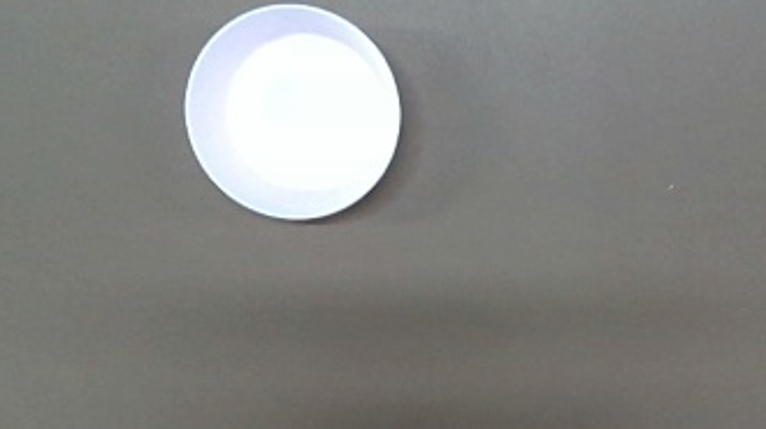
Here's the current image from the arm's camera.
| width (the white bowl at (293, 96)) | 12.3 cm. |
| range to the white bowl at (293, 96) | 54.2 cm. |
